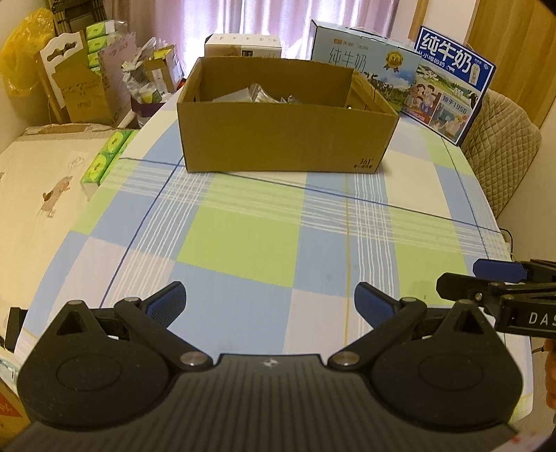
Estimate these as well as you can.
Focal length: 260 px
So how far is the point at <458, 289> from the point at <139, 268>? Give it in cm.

That's roughly 33.6 centimeters.

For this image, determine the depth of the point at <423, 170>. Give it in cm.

I'd estimate 47.9 centimeters.

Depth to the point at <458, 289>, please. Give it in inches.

Its depth is about 6.2 inches.

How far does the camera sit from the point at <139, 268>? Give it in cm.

Looks like 29.0 centimeters.

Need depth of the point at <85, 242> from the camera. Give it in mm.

299 millimeters or so.

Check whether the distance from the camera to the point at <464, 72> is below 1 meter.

yes

